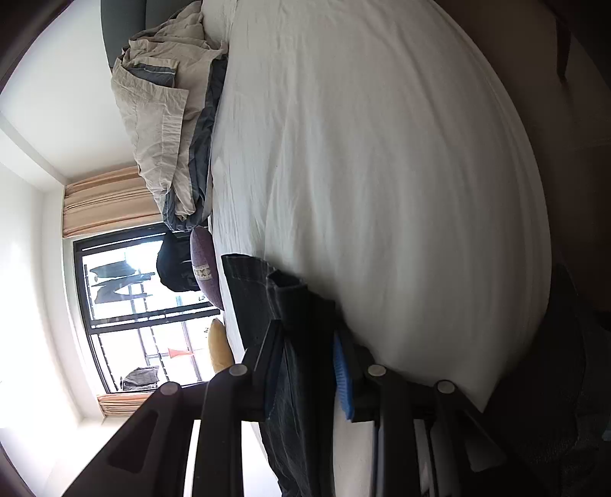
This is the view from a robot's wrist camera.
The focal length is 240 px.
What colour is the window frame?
black

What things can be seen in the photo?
bed, sheet, cushions, bedding, cloth, window, window shade, gripper

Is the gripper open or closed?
The gripper is partly open, with cloth between its jaws.

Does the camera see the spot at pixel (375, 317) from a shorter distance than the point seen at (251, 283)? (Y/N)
Y

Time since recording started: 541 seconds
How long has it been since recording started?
It has been 541 seconds since recording started.

